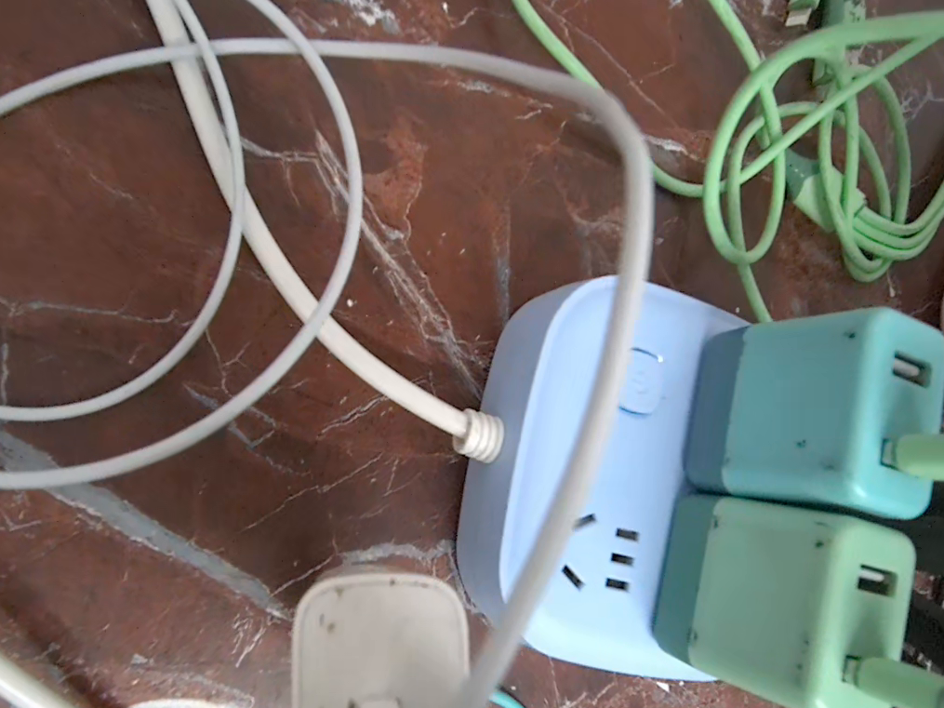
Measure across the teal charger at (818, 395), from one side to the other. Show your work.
Actual size ~ 4.0 cm
Edges: (803, 503), (830, 314)
Apparent size = sqrt((830 - 803)**2 + (503 - 314)**2) = 191 px
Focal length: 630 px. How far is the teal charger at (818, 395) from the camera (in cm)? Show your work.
Depth = focal length * actual size / apparent size = 630 * 4.0 / 191 = 13.2 cm
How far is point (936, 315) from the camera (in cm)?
25.3
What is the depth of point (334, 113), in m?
0.17
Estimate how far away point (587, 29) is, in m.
0.20
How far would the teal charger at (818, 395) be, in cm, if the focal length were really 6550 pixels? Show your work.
Depth = focal length * actual size / apparent size = 6550 * 4.0 / 191 = 137.2 cm
